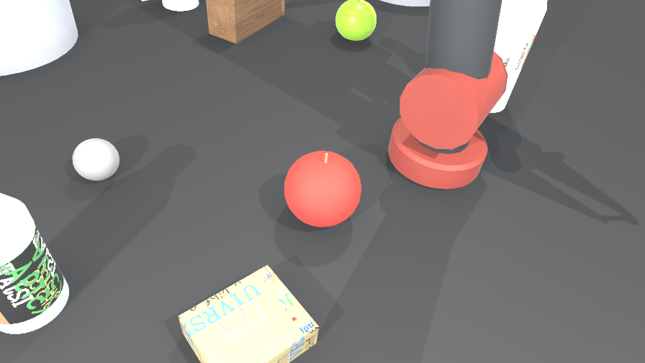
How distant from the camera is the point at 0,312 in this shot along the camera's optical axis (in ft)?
1.086

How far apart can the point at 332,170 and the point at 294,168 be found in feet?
0.122

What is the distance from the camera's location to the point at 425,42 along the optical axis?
75.6 centimetres

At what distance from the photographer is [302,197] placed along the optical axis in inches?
16.28

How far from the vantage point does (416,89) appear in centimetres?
45.2

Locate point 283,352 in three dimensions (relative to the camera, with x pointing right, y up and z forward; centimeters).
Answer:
(-2.8, -12.4, 33.4)

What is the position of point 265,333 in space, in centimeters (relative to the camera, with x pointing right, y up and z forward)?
(-4.2, -11.2, 34.0)

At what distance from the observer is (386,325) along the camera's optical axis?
38.4cm

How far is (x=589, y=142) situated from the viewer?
0.594 m

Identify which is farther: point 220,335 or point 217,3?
point 217,3

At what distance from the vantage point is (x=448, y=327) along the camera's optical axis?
387 millimetres

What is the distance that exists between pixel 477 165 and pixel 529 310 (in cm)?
15.9

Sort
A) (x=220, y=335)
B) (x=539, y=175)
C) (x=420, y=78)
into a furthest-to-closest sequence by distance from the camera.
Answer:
(x=539, y=175) → (x=420, y=78) → (x=220, y=335)

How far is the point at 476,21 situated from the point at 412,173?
170 millimetres

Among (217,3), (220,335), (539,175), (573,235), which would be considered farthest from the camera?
(217,3)

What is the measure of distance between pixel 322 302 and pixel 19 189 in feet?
1.059

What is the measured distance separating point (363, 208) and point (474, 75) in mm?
168

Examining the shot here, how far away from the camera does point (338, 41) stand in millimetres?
735

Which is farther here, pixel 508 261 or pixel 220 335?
pixel 508 261

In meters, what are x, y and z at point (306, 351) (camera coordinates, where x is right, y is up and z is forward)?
(-0.013, -0.133, 0.362)

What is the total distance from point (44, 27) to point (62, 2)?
0.161 ft

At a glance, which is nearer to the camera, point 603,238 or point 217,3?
point 603,238

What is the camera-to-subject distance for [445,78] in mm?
427
